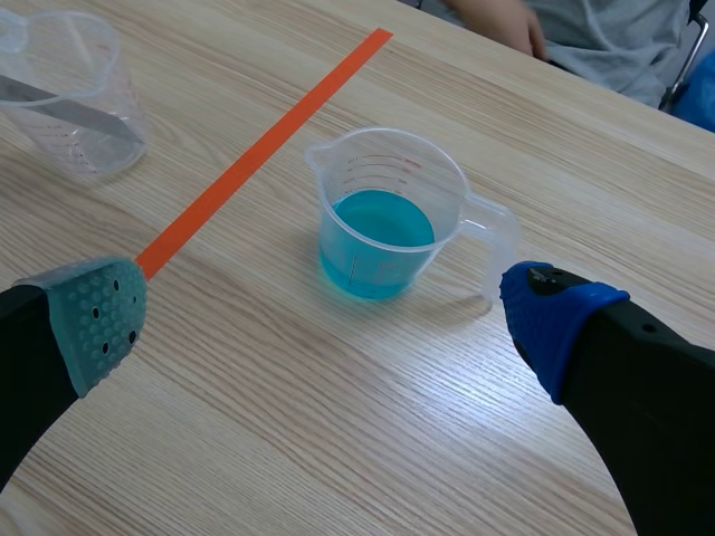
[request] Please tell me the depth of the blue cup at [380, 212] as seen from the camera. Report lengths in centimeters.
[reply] Roughly 32.3 centimeters from the viewpoint.
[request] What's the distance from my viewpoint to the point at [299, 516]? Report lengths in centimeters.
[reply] Around 24.4 centimeters.
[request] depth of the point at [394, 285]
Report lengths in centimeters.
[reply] 28.8 centimeters from the camera.
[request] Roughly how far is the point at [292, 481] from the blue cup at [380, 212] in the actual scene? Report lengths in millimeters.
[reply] Around 187 millimeters, point to point.
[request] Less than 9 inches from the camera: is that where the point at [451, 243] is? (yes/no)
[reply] No
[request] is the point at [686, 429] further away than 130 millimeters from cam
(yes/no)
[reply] No
